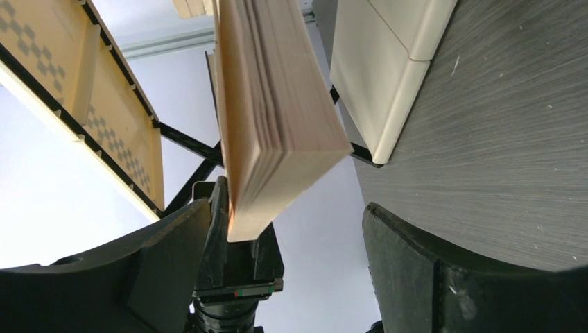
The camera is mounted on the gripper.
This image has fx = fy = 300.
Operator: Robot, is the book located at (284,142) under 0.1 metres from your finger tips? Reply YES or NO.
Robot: YES
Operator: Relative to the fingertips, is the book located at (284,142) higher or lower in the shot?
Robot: higher
